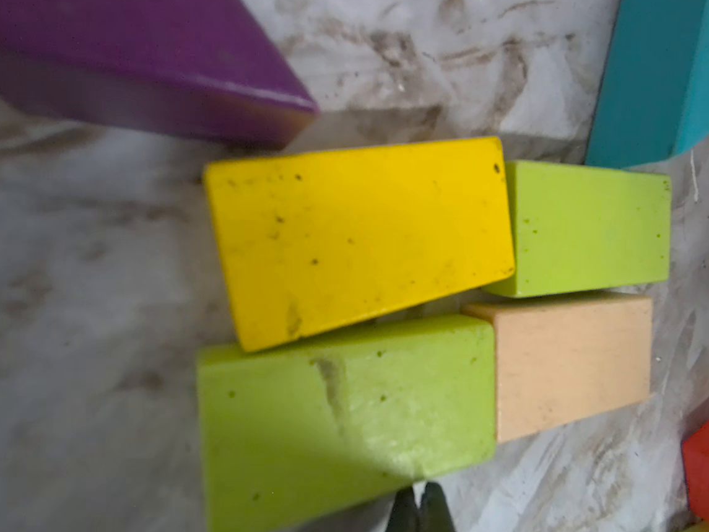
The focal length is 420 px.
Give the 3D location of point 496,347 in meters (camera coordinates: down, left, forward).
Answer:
(0.017, -0.033, 0.091)

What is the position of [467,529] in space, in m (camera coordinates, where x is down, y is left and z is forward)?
(0.066, -0.031, 0.109)

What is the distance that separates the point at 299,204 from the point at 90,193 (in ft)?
0.113

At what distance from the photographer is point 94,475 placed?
8.0 cm

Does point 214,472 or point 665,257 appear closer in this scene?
point 214,472

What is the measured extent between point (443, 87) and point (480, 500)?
0.332 feet

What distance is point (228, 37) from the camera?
55 millimetres

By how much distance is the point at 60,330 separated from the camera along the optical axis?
0.252 ft

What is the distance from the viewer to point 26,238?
0.245ft

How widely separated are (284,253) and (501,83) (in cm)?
7.3

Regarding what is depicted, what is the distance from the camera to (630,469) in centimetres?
13.2

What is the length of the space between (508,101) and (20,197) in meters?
0.102

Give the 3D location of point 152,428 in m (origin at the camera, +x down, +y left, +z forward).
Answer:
(0.027, 0.035, 0.082)

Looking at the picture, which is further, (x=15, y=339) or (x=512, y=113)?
(x=512, y=113)

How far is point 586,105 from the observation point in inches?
4.53

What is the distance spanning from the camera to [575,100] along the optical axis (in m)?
0.114

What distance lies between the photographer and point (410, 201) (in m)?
0.080

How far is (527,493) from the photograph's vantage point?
4.54 inches

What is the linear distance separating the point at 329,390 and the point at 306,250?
0.079 feet

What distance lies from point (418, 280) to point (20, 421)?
0.069 m
